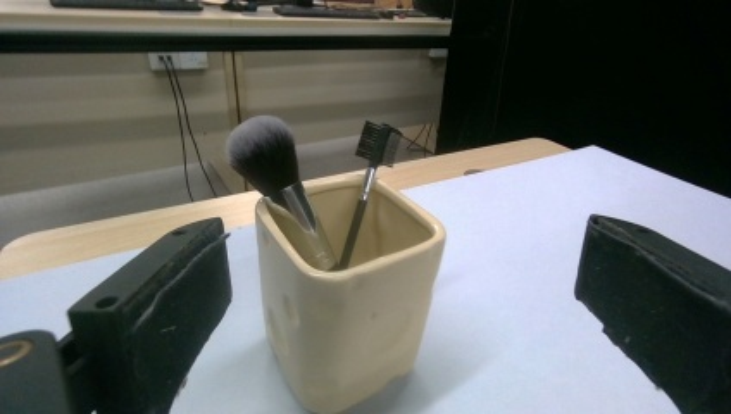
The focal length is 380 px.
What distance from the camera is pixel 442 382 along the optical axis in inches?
9.44

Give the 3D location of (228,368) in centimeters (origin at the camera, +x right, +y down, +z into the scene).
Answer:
(-8.8, 10.2, 23.7)

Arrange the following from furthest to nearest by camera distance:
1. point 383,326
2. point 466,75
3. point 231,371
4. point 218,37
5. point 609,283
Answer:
point 466,75, point 218,37, point 231,371, point 383,326, point 609,283

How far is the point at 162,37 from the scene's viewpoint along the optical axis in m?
0.836

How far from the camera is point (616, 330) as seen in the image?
0.079 meters

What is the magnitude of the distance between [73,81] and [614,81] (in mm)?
1560

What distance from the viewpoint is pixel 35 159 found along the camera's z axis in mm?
1114

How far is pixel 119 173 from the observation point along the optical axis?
1.258 metres

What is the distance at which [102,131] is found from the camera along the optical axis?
1.174 meters

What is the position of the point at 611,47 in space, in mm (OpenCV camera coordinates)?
(695, -453, 1054)

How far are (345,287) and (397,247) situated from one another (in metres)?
0.077

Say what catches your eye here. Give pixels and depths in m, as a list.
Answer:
- slim brow comb (371, 173): 0.230 m
- powder brush (266, 169): 0.182 m

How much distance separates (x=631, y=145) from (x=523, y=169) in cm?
74.6

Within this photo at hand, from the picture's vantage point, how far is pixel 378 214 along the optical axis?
0.781ft

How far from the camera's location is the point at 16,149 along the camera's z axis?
1079 millimetres

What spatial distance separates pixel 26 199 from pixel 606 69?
6.031 ft

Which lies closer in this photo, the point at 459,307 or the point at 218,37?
the point at 459,307
